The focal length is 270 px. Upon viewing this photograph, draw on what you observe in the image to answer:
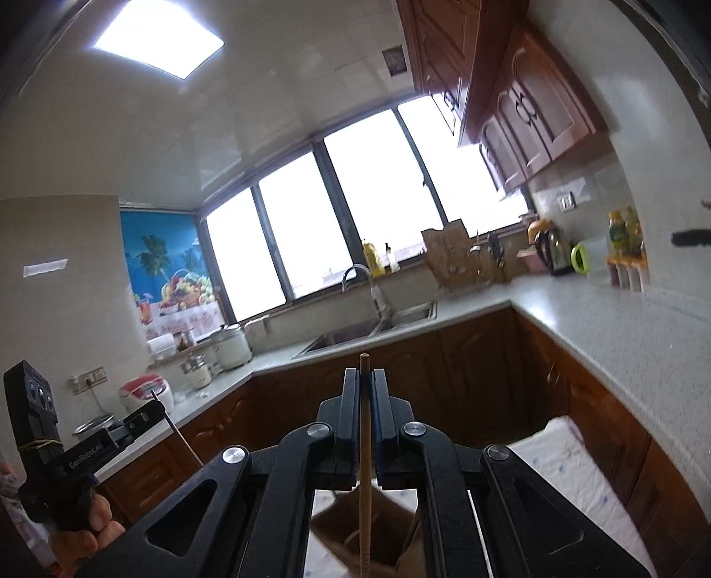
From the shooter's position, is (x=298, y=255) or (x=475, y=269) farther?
(x=298, y=255)

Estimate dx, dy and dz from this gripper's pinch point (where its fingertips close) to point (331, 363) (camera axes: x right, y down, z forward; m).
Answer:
(-0.147, 0.259, 1.212)

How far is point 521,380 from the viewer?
3.628 ft

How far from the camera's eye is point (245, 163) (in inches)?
75.13

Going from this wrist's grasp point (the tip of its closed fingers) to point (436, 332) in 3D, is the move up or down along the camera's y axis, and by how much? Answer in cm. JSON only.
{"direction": "down", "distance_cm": 8.9}

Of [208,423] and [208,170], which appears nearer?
[208,423]

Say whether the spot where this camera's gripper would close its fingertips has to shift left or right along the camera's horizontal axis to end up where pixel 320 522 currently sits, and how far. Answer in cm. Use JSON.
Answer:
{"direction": "left", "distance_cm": 5.3}

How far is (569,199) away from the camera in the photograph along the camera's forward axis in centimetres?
107.0

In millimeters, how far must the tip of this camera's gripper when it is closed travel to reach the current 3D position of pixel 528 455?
455

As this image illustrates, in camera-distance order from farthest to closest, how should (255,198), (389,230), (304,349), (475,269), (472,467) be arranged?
(255,198) > (389,230) > (304,349) > (475,269) > (472,467)

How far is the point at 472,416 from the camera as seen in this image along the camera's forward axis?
121.2cm

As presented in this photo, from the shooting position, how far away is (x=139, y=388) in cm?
93.7

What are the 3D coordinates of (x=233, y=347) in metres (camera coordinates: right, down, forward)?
(-0.902, 0.300, 1.775)

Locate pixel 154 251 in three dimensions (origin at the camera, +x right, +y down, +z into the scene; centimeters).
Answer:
(-163.8, -42.2, 169.2)

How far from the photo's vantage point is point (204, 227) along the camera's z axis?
225.0cm

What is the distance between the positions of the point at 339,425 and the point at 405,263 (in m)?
1.760

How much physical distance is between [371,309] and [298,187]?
1.146 meters

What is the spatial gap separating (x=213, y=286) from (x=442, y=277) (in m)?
1.994

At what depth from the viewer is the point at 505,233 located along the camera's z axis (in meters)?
1.516

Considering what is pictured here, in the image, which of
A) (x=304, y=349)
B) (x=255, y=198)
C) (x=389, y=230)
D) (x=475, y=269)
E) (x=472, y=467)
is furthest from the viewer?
(x=255, y=198)

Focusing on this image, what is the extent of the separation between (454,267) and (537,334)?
74.8cm

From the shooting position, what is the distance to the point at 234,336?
1797 mm

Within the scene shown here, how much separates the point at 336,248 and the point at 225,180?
1211 mm

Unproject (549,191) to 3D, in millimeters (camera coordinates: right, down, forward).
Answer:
(1154, -691, 1280)

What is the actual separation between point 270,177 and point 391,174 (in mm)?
1035

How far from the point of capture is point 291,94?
4.251 feet
